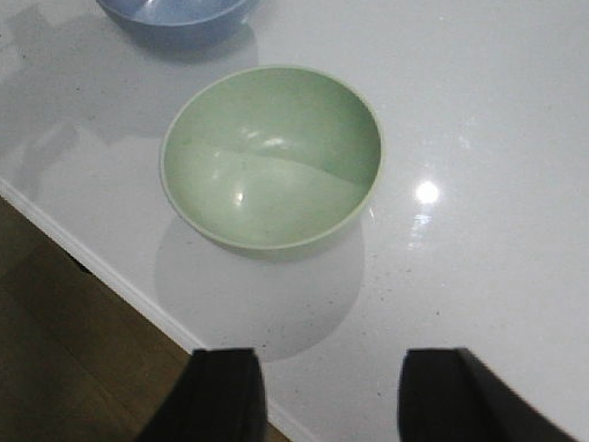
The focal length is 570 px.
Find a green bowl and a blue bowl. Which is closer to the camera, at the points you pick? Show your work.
Green bowl: pixel (271, 159), depth ≈ 40.8 cm
Blue bowl: pixel (184, 12), depth ≈ 47.7 cm
Depths: 40.8 < 47.7
Closer to the camera: green bowl
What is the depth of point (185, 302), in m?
0.36
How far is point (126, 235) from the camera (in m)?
0.38
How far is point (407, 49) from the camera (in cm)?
45.3
